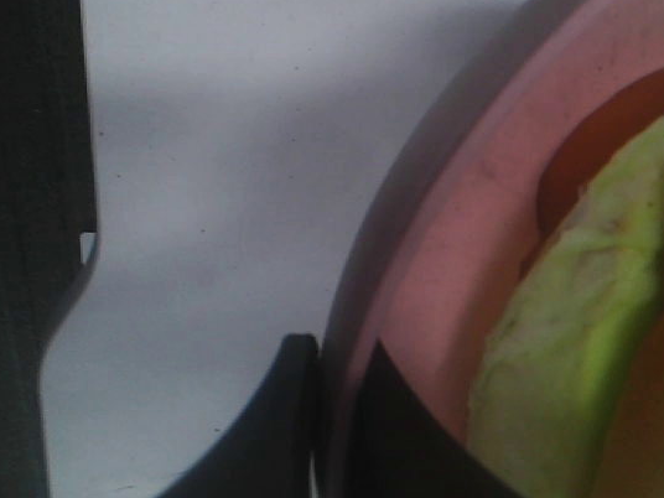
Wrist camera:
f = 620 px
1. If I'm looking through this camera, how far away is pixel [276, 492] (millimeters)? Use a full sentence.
In this image, the depth of pixel [276, 492] is roughly 69 millimeters.
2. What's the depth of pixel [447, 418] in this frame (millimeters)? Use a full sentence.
Seen from the camera, pixel [447, 418] lies at a depth of 133 millimeters.
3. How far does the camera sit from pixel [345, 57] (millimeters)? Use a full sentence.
Relative to the camera, pixel [345, 57] sits at a depth of 224 millimeters.
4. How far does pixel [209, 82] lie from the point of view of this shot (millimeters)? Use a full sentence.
Pixel [209, 82] lies at roughly 211 millimeters from the camera.
